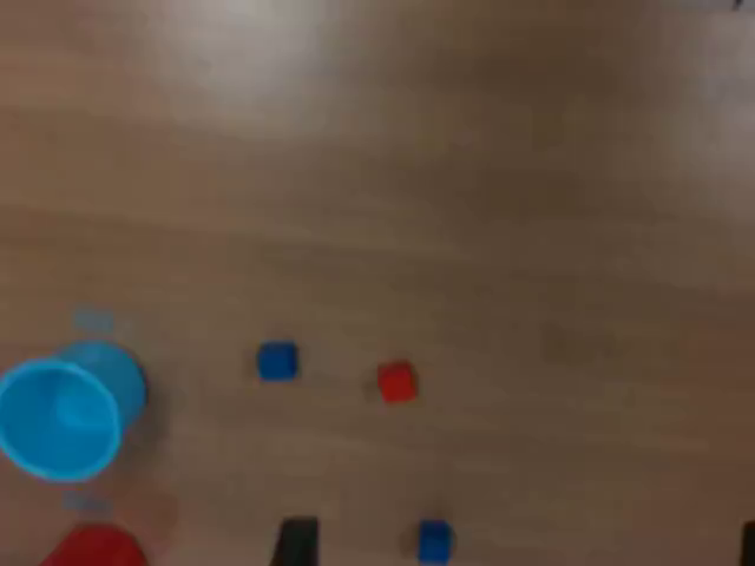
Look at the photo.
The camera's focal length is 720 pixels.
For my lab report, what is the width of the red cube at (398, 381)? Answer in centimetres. I'd put it at 3.3 centimetres.
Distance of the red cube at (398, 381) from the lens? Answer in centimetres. About 56.8 centimetres from the camera.
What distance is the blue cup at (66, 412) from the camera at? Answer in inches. The camera is 23.9 inches from the blue cup at (66, 412).
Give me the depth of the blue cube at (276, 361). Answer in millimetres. Looks like 564 millimetres.
